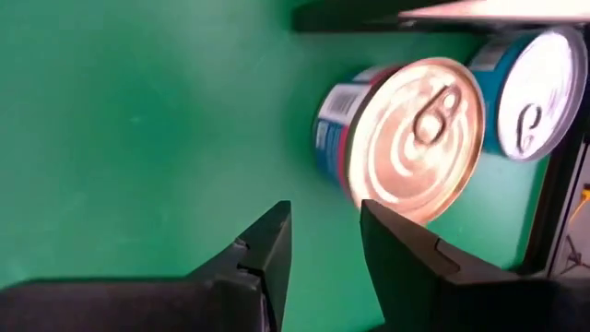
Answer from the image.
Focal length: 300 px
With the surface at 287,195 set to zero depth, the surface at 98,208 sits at -40 mm.
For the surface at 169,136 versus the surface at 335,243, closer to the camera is the surface at 169,136.
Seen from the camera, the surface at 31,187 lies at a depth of 125 mm.
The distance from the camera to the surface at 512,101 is 189 mm.
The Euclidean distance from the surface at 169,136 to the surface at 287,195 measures 72 mm.
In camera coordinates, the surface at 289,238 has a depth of 95 mm.
